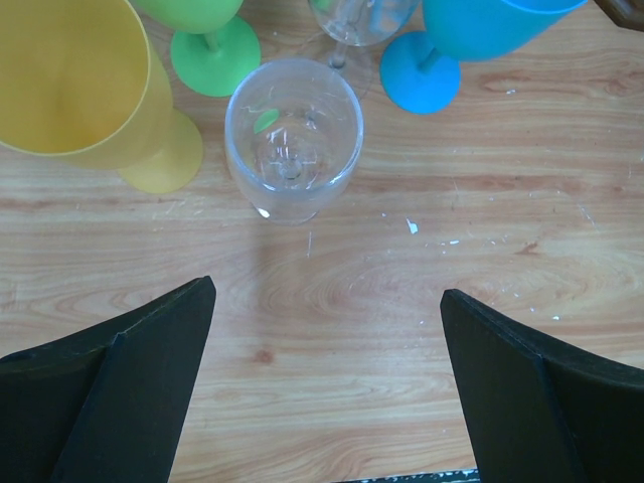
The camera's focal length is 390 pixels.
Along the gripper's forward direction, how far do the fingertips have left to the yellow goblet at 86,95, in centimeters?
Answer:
13.7 centimeters in the pointing direction.
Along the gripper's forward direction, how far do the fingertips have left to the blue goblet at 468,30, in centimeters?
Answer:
15.7 centimeters in the pointing direction.
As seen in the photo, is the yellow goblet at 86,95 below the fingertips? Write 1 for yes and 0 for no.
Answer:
0.
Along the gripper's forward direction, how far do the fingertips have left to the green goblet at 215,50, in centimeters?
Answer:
24.8 centimeters in the pointing direction.
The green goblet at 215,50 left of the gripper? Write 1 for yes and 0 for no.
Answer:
1
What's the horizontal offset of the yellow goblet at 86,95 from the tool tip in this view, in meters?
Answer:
Best guess: 0.150 meters to the left.
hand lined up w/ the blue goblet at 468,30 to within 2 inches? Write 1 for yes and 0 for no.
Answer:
0
